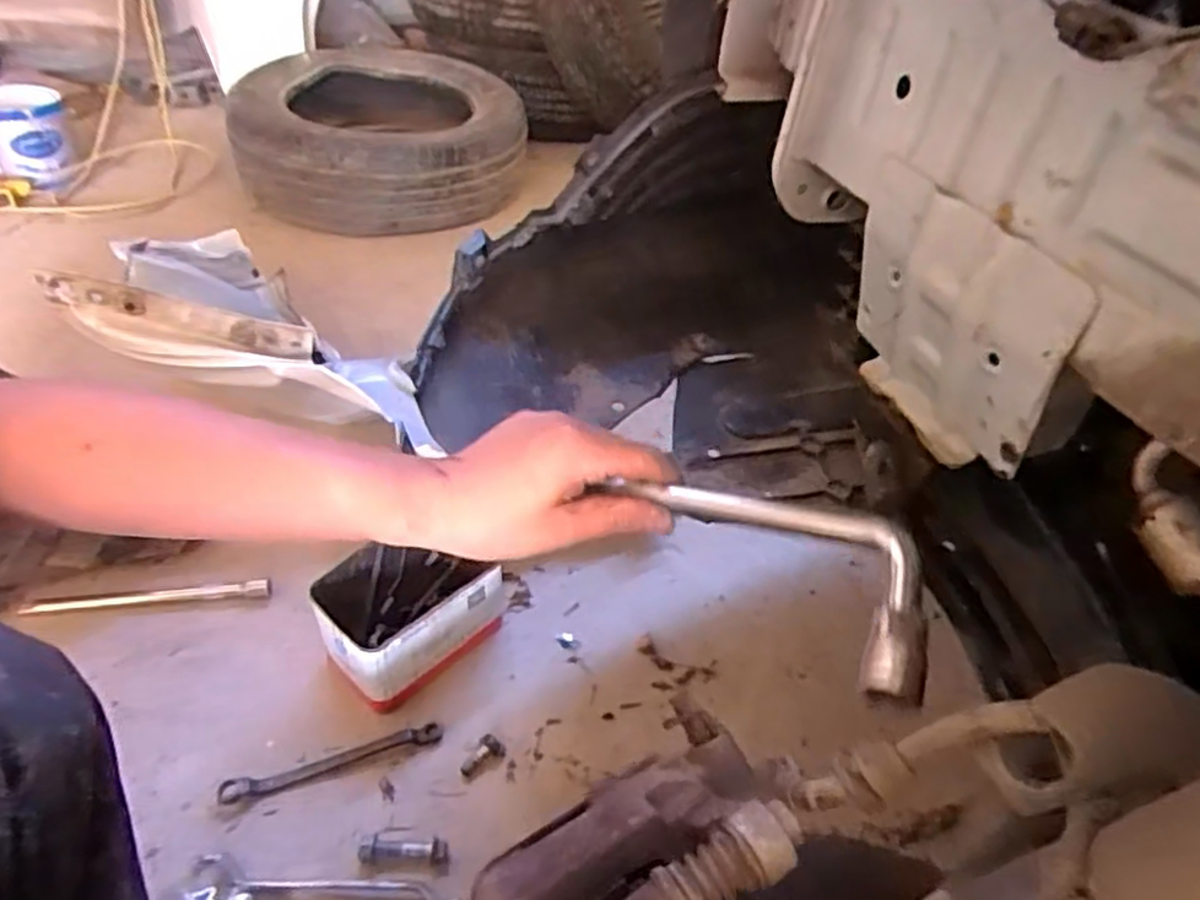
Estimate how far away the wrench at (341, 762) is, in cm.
71.0
